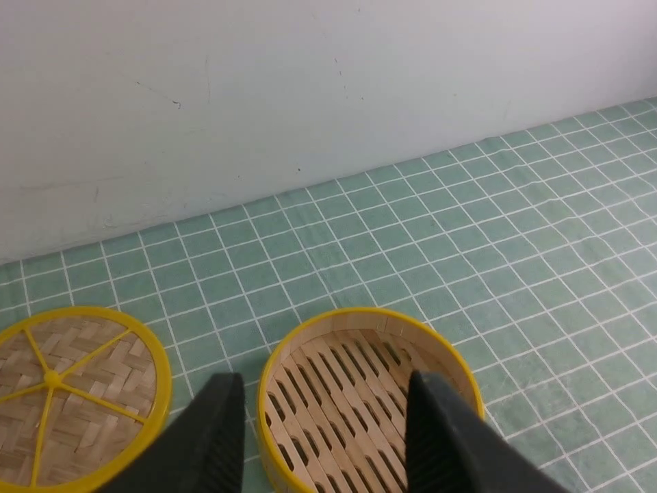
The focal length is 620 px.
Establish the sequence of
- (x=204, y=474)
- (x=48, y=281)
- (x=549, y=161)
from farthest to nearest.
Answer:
(x=549, y=161) > (x=48, y=281) > (x=204, y=474)

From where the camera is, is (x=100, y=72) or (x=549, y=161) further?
(x=549, y=161)

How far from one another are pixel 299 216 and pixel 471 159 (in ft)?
0.964

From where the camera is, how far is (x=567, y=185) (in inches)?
36.79

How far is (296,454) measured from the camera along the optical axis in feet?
1.987

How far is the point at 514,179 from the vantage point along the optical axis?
36.88 inches

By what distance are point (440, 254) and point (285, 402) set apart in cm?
30.9

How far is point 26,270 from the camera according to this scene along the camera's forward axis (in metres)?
0.764

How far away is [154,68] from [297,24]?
16.6 cm

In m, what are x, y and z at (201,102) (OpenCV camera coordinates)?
(-0.148, -0.168, 0.719)

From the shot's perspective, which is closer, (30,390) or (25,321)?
(30,390)

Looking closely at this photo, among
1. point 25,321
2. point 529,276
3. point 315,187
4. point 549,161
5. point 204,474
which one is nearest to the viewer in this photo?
point 204,474

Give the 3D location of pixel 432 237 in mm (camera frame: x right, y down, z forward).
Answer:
(141, -12, 847)

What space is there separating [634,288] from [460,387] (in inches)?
12.46

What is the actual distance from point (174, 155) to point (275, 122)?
0.133 m

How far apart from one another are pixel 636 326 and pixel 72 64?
2.322 feet

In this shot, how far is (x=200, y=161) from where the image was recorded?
2.562ft

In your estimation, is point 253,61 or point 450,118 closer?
point 253,61

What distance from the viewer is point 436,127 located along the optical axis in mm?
924

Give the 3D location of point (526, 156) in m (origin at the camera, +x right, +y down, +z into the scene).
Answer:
(0.306, -0.139, 0.975)

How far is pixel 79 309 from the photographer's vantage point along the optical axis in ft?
2.328

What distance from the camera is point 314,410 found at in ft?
2.093

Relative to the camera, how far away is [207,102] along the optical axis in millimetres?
723
